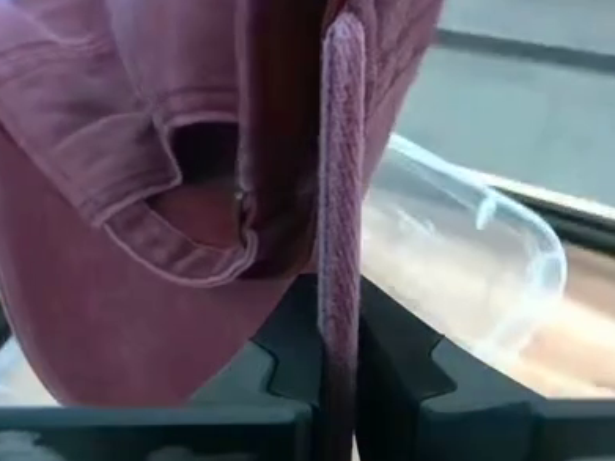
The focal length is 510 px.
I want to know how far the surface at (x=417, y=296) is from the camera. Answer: 39.5 centimeters
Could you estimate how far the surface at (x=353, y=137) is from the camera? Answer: 6.8 centimeters
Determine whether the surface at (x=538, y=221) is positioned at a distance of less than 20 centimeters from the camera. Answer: No
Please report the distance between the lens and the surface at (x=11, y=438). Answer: 3.4 centimeters
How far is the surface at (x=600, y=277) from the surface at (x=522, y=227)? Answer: 6.4 centimeters
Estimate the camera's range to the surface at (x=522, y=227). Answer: 39.8 centimeters
